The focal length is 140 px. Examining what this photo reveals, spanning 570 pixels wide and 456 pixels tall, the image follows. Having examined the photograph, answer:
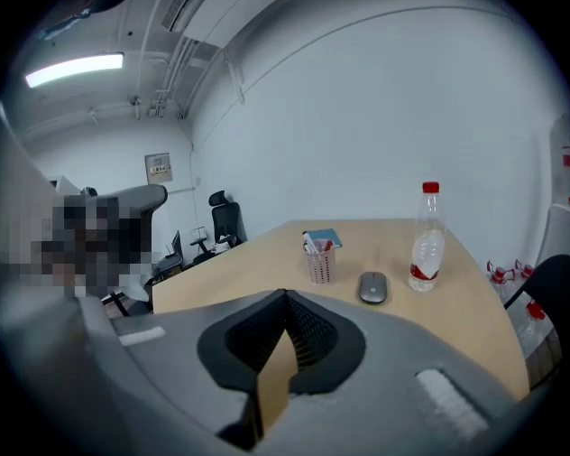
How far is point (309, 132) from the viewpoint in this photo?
2.589ft

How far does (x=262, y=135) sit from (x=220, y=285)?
116.8 centimetres

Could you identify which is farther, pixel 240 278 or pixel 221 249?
pixel 221 249

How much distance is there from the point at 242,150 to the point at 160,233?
6.575 feet

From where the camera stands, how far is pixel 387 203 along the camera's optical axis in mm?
653

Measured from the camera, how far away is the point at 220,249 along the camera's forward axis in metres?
1.523

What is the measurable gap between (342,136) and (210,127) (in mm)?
1771

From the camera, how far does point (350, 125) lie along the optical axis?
0.625 m

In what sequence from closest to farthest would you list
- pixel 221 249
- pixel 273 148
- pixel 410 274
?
pixel 410 274 → pixel 273 148 → pixel 221 249

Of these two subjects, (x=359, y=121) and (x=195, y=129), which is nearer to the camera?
(x=359, y=121)

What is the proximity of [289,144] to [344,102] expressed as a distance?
1.514 ft

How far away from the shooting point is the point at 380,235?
0.508 meters

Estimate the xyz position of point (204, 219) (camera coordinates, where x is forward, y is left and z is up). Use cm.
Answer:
(231.5, 149.0, 14.5)

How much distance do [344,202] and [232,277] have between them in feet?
2.456

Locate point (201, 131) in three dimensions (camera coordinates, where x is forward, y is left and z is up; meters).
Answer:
(1.653, 1.295, 1.480)

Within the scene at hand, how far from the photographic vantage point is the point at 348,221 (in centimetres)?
78.6

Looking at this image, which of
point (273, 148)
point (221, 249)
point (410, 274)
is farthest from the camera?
point (221, 249)

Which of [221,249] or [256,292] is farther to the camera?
[221,249]

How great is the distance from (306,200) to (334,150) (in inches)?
15.62

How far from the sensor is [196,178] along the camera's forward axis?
2143 mm

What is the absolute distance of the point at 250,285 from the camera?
1.251 feet

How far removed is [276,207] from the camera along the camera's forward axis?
1.191m

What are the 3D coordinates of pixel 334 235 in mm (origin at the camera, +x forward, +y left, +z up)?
(617, -230, -34)
